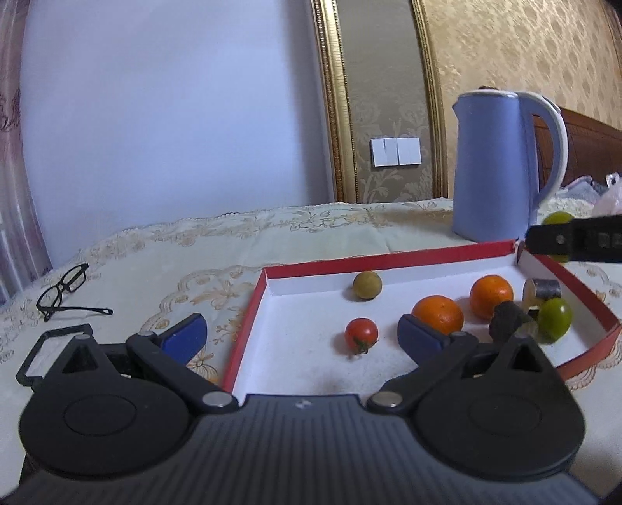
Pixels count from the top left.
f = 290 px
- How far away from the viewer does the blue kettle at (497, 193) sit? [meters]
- 0.341 meters
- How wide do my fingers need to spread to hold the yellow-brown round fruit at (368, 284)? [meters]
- 0.029 meters
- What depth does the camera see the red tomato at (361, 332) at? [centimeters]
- 20.9 centimeters
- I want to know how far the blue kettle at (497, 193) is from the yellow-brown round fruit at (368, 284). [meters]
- 0.251 meters
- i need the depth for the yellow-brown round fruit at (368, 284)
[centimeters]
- 27.6 centimeters
